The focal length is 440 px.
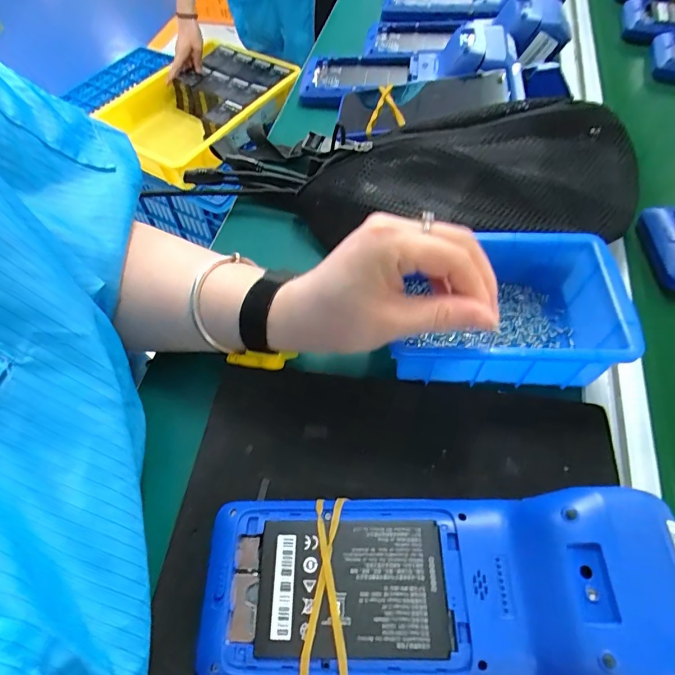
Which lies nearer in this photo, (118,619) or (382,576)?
(118,619)

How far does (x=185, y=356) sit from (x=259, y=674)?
0.609 feet

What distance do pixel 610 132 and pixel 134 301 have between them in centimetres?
38.4

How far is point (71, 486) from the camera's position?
0.179 metres

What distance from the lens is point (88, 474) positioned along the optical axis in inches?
7.22

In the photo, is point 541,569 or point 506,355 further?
point 506,355

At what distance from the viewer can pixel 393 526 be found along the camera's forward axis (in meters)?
0.227

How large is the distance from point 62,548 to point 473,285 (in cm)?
21.7

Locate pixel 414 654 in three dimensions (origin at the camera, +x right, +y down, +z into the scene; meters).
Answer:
(0.035, 0.144, 0.199)

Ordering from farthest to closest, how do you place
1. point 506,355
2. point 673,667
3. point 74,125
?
point 74,125
point 506,355
point 673,667

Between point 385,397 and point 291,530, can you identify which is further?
point 385,397

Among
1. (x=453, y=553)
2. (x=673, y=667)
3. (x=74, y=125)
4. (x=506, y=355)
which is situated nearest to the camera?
(x=673, y=667)

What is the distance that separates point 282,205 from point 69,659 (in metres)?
0.327

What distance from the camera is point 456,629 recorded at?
202 mm

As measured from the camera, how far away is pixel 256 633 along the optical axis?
20.6cm

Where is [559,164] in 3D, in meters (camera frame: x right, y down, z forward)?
(0.172, -0.134, 0.340)

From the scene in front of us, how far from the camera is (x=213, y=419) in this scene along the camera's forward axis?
0.915ft

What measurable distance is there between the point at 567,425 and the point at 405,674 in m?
0.167

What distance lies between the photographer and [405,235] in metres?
0.223

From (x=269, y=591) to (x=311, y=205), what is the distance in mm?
278

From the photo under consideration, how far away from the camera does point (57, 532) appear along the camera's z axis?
0.565 feet

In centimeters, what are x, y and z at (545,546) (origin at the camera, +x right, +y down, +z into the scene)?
(9.5, 9.6, 20.1)

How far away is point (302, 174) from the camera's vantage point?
385 mm
